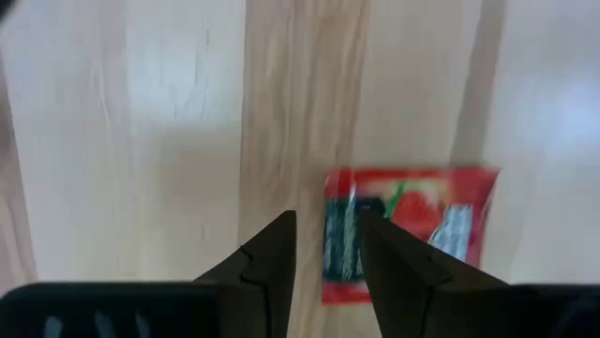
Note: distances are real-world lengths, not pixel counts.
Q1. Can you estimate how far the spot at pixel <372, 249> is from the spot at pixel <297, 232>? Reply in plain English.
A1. The 3D distance between the spot at pixel <297, 232> and the spot at pixel <372, 249> comes to 2.1 inches.

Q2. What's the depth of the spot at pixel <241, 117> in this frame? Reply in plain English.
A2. Relative to the camera, the spot at pixel <241, 117> sits at a depth of 4.8 inches.

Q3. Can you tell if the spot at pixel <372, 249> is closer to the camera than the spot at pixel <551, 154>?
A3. yes

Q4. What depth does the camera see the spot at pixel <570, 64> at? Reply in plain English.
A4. From the lens, the spot at pixel <570, 64> is about 5.0 inches away.

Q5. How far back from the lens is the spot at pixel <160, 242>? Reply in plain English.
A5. From the viewpoint of this photo, the spot at pixel <160, 242> is 5.2 inches away.

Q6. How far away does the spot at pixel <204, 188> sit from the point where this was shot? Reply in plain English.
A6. The depth of the spot at pixel <204, 188> is 5.0 inches.

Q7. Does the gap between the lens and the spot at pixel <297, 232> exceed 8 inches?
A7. no

